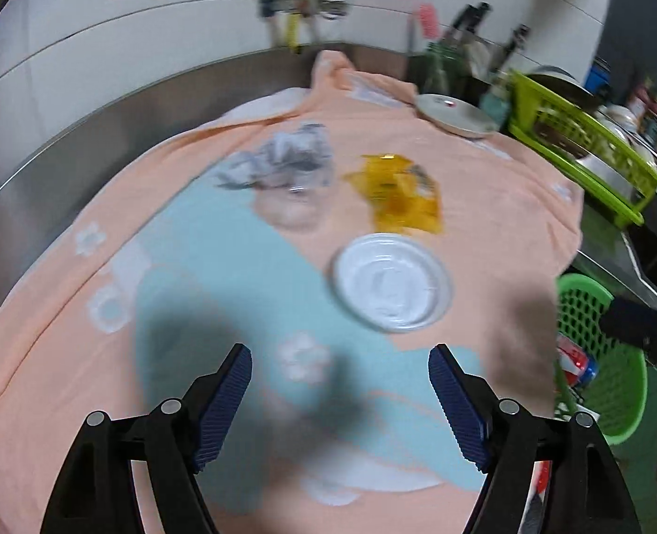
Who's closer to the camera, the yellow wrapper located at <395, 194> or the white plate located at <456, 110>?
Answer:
That's the yellow wrapper.
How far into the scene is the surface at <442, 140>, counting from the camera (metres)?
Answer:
Somewhere near 0.441 m.
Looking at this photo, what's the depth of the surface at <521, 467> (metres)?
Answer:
It's 0.043 m away.
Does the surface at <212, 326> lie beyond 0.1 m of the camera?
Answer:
yes
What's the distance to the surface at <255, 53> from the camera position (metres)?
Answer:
About 0.367 m.
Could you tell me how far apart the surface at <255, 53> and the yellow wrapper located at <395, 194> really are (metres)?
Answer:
Somewhere around 0.353 m.
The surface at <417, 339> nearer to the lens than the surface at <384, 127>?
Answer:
yes
